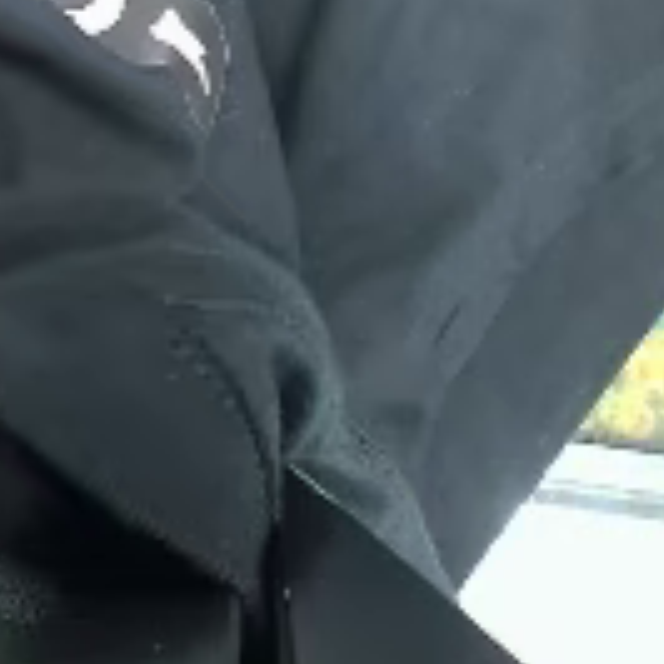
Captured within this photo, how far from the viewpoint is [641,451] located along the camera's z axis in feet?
1.209

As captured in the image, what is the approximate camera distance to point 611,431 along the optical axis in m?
0.366

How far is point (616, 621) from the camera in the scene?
0.388 meters

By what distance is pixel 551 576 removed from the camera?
382 millimetres
